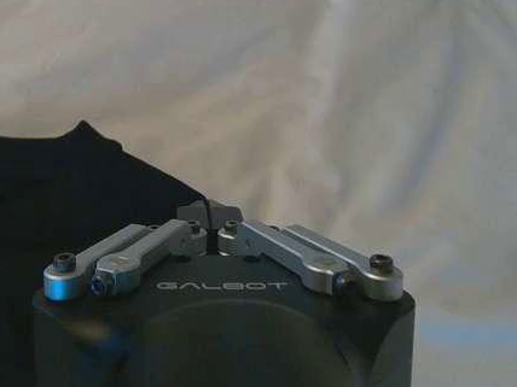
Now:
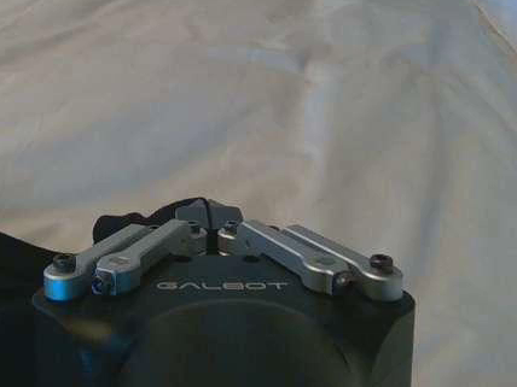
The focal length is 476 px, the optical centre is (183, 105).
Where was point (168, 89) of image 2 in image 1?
[186, 13]
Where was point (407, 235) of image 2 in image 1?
[406, 157]
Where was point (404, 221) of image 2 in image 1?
[405, 143]
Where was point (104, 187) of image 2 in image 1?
[122, 108]
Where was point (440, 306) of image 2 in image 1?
[426, 222]
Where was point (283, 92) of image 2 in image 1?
[301, 15]
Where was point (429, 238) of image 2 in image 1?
[427, 160]
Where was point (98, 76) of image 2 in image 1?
[118, 0]
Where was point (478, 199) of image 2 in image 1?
[484, 124]
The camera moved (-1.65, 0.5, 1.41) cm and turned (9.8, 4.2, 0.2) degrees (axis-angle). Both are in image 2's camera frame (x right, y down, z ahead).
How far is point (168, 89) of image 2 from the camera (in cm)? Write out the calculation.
Match in image 1: (186, 13)
Lens distortion: small
With the camera's turn undone = (186, 13) rotated by (-9.8, -4.2, -0.2) degrees = (151, 96)
Disparity in x = 151 - 168 = -17 px
Pixels from centre = 151 - 183 = -32 px
Depth = (focal length * move right - pixels from centre * move ahead) / disparity = (476 * (-1.65) - (-32) * 1.41) / (-17) = (-785.4 - (-45.12)) / (-17) = -740.28 / (-17) = 43.5 cm
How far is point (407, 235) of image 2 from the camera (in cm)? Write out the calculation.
Match in image 1: (406, 157)
Lens distortion: small
With the camera's turn undone = (406, 157) rotated by (-9.8, -4.2, -0.2) degrees = (372, 238)
Disparity in x = 372 - 407 = -35 px
Pixels from centre = 372 - 183 = 189 px
Depth = (focal length * move right - pixels from centre * move ahead) / disparity = (476 * (-1.65) - 189 * 1.41) / (-35) = (-785.4 - 266.49) / (-35) = -1051.89 / (-35) = 30.1 cm
